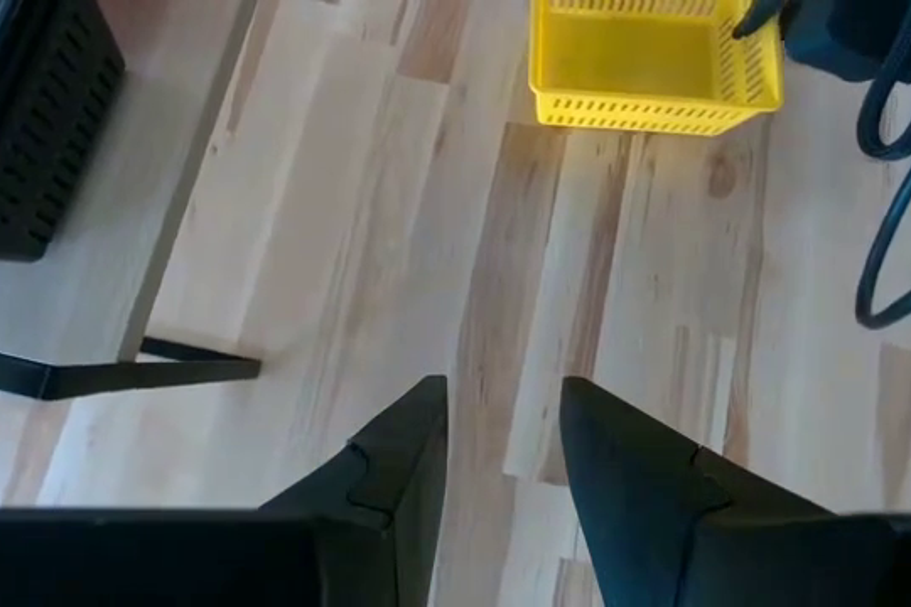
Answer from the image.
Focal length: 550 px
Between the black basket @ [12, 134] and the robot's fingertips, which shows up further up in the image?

the black basket @ [12, 134]

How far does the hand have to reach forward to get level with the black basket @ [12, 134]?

71 mm

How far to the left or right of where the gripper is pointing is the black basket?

left by 145 mm

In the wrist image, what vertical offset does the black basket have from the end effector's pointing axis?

up by 49 mm

